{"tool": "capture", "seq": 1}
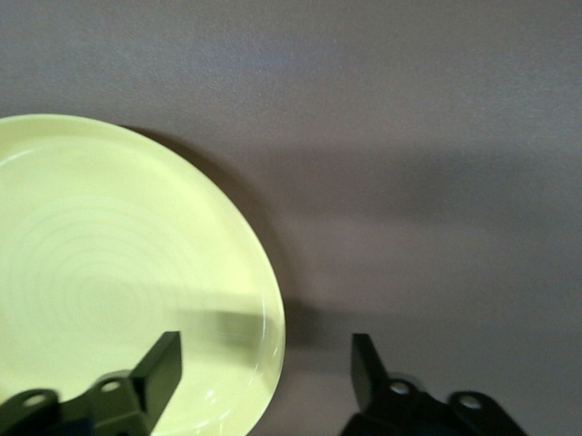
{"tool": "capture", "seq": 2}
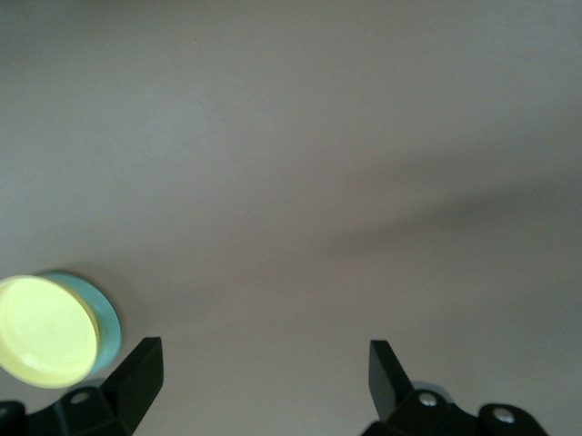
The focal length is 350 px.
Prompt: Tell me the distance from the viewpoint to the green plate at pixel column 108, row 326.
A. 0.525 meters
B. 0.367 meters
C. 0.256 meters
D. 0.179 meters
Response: A

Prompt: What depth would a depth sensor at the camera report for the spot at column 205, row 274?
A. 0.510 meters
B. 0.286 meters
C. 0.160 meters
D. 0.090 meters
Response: A

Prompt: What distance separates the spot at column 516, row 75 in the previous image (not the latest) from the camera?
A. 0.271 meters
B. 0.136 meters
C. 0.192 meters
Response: B

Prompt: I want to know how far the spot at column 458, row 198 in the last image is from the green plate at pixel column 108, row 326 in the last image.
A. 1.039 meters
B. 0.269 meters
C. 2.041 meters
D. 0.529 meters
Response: D

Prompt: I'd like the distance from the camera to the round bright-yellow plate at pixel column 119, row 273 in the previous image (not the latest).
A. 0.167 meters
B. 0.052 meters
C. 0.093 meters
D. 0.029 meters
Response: A

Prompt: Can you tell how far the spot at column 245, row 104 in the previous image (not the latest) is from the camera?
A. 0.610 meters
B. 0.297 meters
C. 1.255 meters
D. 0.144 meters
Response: D

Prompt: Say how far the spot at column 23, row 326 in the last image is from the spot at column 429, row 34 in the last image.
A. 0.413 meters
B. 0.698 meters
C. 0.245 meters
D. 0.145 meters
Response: B

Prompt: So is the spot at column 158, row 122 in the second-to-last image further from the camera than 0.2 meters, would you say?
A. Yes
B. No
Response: B

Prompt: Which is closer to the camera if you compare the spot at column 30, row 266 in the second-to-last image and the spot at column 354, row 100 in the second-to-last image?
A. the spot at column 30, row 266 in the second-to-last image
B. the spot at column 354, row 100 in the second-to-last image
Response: B

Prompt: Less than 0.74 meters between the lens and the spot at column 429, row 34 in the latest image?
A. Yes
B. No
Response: A

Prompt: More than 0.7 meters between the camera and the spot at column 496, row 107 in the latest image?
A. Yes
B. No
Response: B

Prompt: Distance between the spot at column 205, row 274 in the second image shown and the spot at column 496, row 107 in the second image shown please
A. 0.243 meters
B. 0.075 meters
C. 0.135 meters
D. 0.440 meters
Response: D

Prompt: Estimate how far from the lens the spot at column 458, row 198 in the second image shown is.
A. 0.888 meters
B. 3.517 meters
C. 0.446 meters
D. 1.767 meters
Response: C

